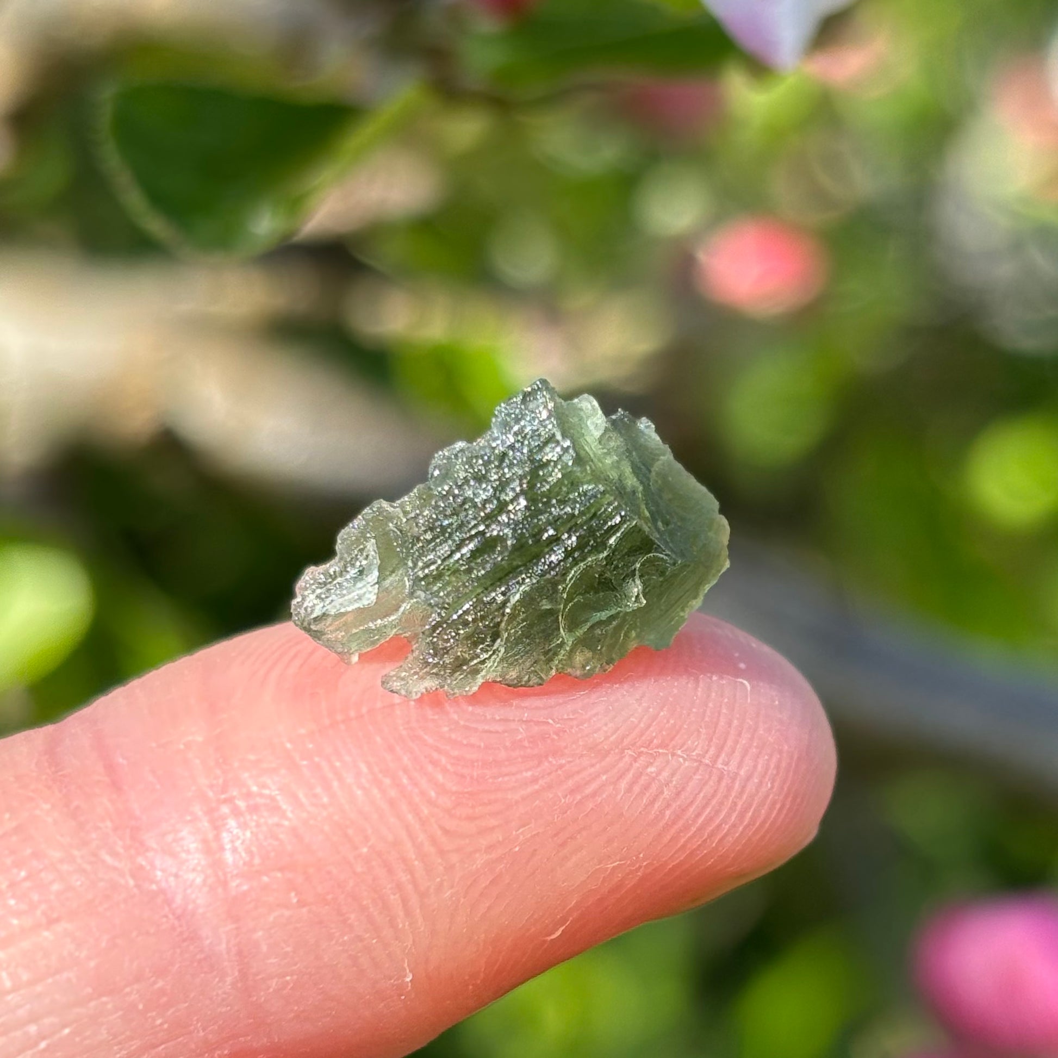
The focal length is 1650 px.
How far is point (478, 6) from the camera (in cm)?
14.6
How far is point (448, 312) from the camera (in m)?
0.216
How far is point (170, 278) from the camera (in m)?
0.214
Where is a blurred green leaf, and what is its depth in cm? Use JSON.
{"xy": [230, 161], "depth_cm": 15.5}
